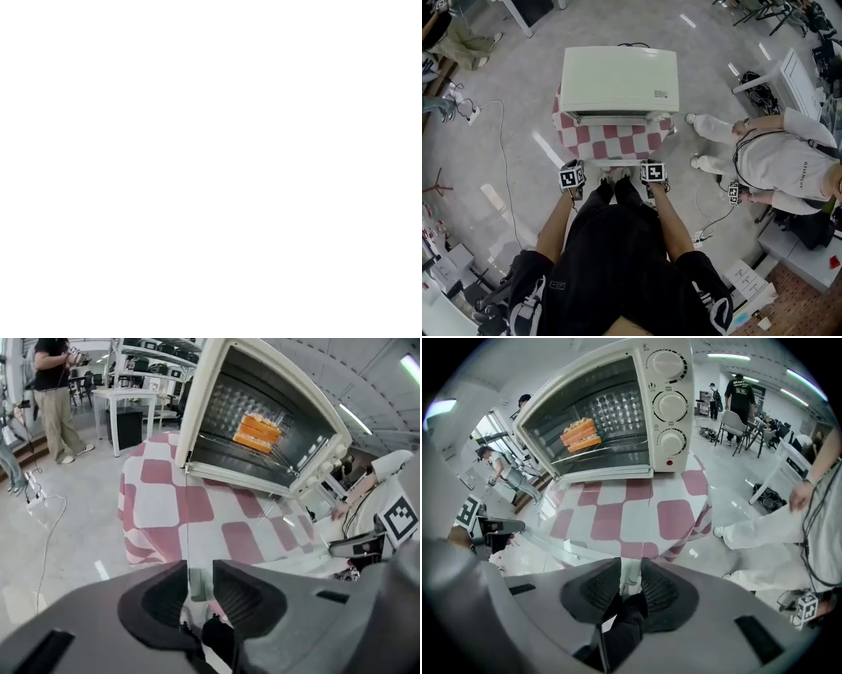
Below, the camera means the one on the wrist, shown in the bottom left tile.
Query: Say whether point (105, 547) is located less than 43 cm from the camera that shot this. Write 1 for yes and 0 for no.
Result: 0
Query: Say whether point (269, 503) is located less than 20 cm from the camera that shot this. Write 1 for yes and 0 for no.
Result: 0
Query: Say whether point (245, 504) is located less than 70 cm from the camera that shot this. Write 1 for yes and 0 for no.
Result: 1
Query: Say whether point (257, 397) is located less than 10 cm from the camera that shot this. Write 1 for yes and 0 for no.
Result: 0
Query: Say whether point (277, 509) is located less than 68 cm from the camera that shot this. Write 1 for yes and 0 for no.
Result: 1
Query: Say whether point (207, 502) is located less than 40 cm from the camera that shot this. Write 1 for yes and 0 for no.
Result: 1
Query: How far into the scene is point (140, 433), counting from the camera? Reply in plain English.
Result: Roughly 136.0 cm from the viewpoint.
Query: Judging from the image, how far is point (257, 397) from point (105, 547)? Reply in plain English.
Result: Around 117.8 cm.
